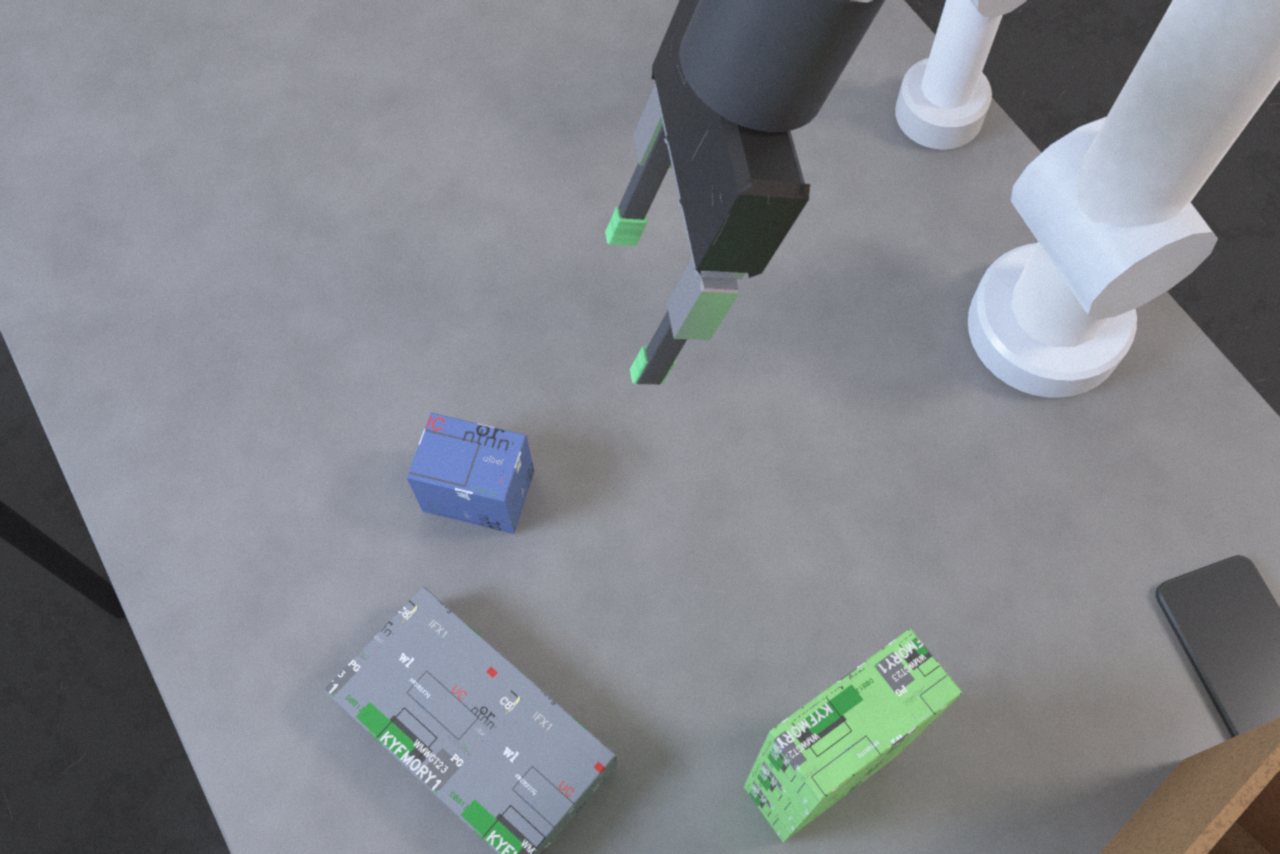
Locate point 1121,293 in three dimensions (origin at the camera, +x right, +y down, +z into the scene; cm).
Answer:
(29.2, -8.1, 75.3)

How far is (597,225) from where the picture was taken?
93.8 centimetres

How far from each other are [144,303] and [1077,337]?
665 millimetres

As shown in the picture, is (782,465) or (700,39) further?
(782,465)

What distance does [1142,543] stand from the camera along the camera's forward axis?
83.1 cm

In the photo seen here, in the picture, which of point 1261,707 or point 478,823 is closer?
point 478,823

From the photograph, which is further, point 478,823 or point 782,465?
point 782,465

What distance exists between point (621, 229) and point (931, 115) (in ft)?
1.376

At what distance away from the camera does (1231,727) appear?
30.44 inches

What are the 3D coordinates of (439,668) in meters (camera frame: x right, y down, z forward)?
(-0.123, 0.148, 0.760)

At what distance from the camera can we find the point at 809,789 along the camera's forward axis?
1.956ft

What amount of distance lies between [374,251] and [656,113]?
429 mm

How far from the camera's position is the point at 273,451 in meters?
0.863

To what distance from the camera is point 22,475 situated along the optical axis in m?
1.572

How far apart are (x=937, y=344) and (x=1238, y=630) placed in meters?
0.273

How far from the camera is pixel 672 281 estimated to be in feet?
3.009

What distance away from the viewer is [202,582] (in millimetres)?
824
